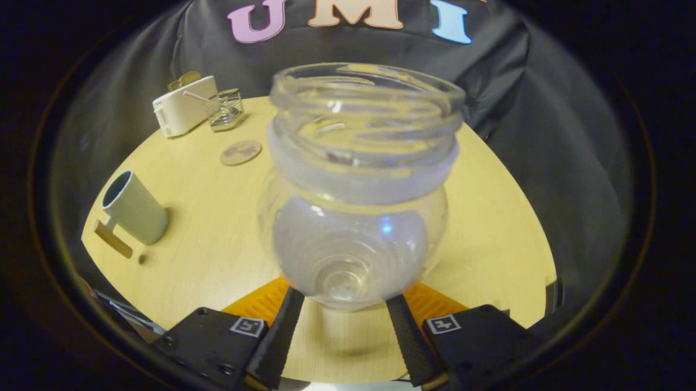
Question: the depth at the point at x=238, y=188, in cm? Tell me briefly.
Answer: That's 27.2 cm.

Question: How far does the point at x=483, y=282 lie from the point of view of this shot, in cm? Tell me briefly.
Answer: It's 18.0 cm away.

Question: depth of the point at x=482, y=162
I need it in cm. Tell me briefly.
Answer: The depth is 34.3 cm.

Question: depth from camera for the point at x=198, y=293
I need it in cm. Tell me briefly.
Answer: 15.9 cm or so.

